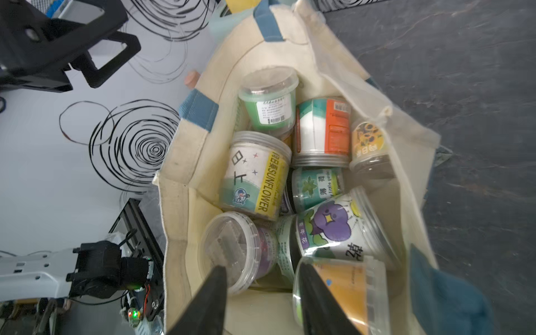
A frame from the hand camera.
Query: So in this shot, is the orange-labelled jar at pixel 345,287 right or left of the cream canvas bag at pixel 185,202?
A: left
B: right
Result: B
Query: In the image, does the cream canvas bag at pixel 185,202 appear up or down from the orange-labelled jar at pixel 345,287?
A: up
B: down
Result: A
